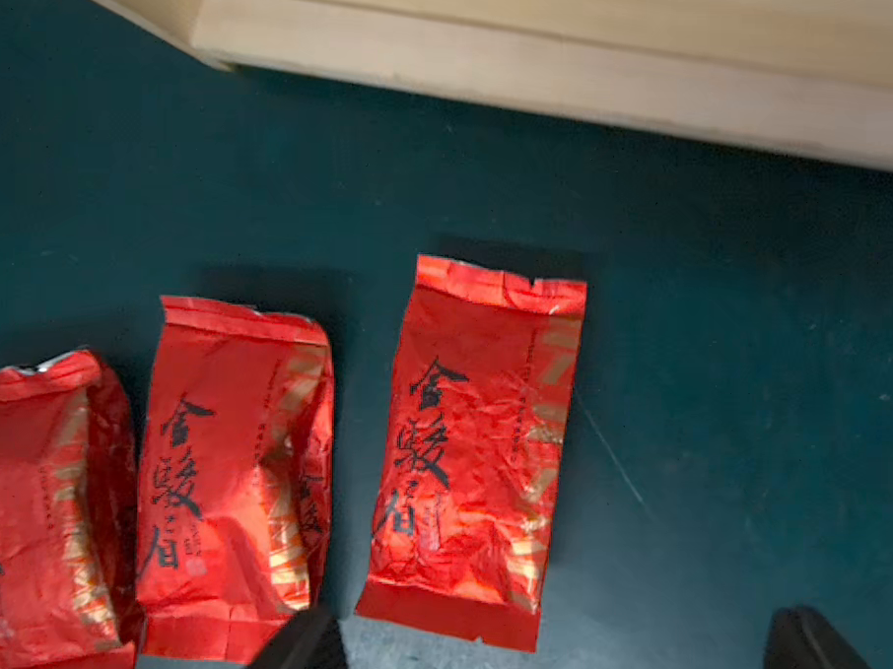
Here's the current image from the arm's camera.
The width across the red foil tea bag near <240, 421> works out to 56 mm.
